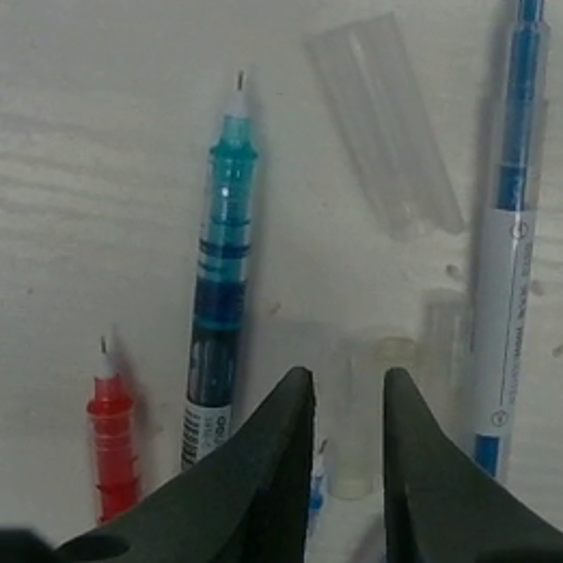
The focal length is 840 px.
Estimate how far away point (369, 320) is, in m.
0.172
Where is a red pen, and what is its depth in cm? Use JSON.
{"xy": [108, 406], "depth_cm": 16.8}
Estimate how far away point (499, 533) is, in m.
0.080
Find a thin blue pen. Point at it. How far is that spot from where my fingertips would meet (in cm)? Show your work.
Where the fingertips would meet: pixel (337, 432), depth ≈ 14.8 cm
Thin blue pen: pixel (512, 199), depth ≈ 16.4 cm
Forward = object depth − fingertip depth = 16.4 − 14.8 = 1.6 cm
Right of the fingertips ≈ 3.3 cm
Down from the fingertips ≈ -4.3 cm
Total distance = √(forward² + right² + down²) = √(1.6² + 3.3² + (-4.3)²) = 5.7 cm
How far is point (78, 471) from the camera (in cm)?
17.7
